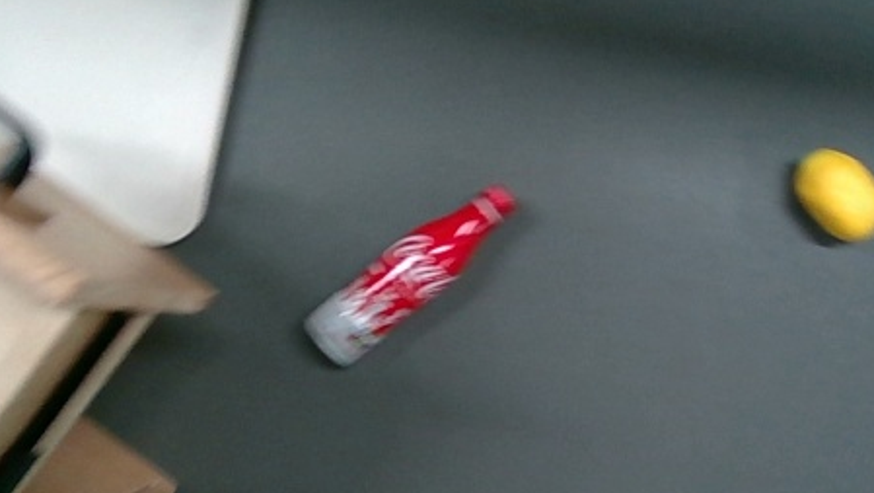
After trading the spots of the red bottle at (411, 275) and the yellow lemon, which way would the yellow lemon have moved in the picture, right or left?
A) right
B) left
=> B) left
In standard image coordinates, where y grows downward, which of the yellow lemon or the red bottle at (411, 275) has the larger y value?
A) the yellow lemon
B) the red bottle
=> B) the red bottle
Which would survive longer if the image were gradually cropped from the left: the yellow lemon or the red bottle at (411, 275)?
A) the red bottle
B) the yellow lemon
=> B) the yellow lemon
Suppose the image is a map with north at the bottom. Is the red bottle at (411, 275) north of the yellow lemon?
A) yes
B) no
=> A) yes
